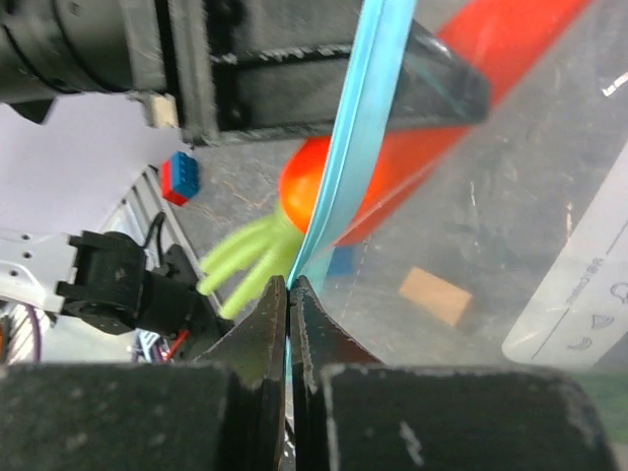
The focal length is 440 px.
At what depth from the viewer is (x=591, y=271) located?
290mm

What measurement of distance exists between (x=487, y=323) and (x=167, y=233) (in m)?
0.44

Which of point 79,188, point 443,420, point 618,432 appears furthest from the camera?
point 79,188

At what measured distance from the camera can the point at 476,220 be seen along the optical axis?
0.32 meters

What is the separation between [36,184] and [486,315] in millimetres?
649

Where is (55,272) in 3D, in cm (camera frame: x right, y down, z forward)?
(-22.9, 3.3, 37.6)

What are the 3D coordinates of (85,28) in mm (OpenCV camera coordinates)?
(-76, -69, 141)

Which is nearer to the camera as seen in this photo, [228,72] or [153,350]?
[228,72]

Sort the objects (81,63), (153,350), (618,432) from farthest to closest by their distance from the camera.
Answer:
1. (153,350)
2. (618,432)
3. (81,63)

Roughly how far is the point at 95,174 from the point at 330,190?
25.90 inches

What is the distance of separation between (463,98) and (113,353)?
57.7 centimetres

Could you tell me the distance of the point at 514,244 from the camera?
0.31 m

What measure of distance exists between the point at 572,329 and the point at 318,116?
24.0 centimetres

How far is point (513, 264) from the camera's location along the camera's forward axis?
12.13 inches

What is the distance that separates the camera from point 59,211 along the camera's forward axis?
0.69 metres

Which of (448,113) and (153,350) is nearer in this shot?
(448,113)

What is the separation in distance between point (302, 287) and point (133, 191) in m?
0.66

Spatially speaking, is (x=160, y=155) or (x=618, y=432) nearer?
(x=618, y=432)

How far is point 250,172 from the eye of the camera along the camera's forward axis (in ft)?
1.77

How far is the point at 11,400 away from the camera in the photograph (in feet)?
0.10

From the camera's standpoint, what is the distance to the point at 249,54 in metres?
0.13

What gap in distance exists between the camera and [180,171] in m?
0.59

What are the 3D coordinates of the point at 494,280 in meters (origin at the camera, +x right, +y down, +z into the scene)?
(0.125, 0.031, 0.310)
